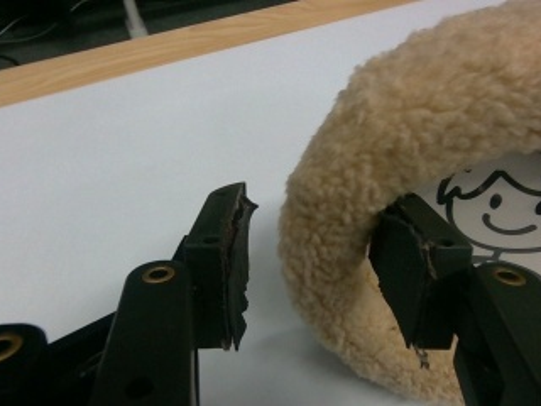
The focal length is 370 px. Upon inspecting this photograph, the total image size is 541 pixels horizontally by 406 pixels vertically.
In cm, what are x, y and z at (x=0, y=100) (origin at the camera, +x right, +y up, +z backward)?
(-18.9, 7.2, -25.8)

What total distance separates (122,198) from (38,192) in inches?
1.87

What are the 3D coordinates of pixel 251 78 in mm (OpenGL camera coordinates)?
(-14, 88, -261)

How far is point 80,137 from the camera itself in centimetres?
22.6

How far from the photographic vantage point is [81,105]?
24.4 cm

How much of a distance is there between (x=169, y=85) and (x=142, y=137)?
53mm

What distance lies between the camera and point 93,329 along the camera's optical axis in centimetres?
6.6

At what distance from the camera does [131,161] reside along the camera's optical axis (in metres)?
0.21

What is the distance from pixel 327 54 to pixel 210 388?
23.9 centimetres

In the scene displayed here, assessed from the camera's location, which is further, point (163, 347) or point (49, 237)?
point (49, 237)

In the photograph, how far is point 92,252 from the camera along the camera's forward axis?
0.580 ft

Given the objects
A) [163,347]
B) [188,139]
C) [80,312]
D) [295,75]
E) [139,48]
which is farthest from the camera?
[139,48]

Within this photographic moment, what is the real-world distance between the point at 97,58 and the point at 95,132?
95 millimetres

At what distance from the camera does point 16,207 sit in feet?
0.64

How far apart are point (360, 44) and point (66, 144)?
0.22 metres

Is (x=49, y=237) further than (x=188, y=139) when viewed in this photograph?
No

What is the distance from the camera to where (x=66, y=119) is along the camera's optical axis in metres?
0.24

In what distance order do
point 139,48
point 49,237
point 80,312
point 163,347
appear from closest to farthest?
point 163,347 → point 80,312 → point 49,237 → point 139,48

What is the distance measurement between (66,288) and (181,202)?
0.216ft

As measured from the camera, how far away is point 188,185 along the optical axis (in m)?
0.20

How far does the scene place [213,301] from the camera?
76 millimetres

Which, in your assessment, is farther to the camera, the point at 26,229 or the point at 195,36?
the point at 195,36

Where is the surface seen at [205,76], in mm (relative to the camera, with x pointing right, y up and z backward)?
(-46, 90, -262)
